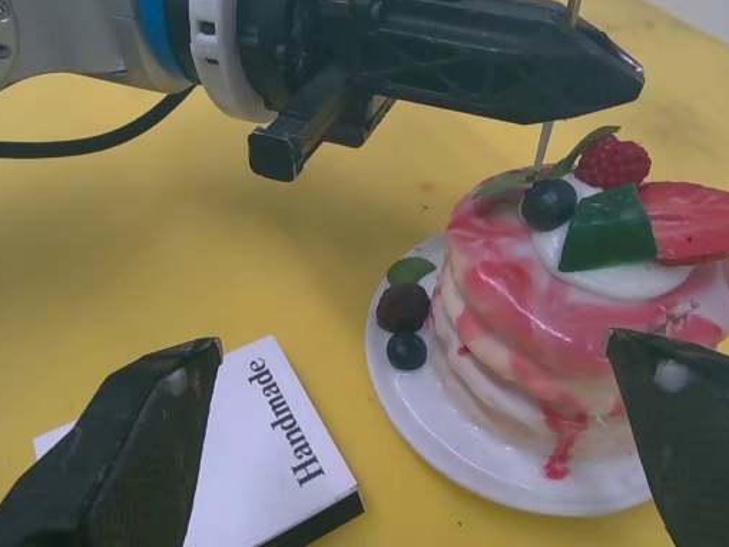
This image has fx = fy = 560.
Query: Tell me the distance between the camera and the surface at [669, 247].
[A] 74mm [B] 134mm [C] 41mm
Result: B
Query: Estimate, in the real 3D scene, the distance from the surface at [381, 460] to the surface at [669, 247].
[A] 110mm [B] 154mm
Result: A
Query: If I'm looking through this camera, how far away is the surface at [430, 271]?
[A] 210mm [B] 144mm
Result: A
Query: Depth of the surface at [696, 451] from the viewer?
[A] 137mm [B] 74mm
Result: B
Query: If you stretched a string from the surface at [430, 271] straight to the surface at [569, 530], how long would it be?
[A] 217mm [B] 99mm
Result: B
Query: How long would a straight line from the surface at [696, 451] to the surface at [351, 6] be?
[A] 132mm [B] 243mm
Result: A
